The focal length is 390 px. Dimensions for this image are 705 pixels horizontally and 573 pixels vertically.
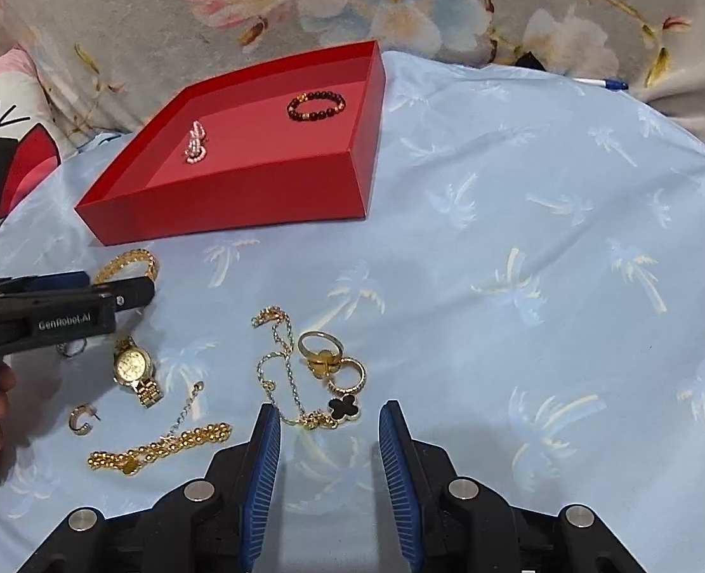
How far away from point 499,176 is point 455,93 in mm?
139

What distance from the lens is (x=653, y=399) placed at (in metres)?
0.132

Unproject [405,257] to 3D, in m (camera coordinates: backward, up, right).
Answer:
(-0.223, 0.017, 0.030)

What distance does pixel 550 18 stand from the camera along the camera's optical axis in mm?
338

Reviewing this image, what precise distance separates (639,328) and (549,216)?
9.9 centimetres

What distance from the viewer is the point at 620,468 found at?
11.6cm

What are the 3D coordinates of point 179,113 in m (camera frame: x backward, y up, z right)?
(-0.405, 0.211, -0.202)

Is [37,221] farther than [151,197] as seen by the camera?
Yes

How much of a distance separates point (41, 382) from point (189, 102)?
1.216ft

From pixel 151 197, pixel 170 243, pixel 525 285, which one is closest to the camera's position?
pixel 525 285

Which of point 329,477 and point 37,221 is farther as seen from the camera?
point 37,221

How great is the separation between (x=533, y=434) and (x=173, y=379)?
0.561ft

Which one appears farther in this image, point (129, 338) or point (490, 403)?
point (129, 338)

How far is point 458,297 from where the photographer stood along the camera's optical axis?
19.4 centimetres

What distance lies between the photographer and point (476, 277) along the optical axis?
0.203 m

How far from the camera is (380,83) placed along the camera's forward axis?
1.135 ft

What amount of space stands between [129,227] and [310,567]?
0.911 ft

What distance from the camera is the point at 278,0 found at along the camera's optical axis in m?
0.387

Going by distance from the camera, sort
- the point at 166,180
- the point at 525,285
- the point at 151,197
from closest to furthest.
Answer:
the point at 525,285 < the point at 151,197 < the point at 166,180

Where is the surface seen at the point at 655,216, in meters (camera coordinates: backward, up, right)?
(-0.216, 0.055, 0.217)

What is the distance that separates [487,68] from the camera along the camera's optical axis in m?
0.405

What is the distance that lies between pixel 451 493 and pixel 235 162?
13.18 inches

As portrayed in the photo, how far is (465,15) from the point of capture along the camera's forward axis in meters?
0.372
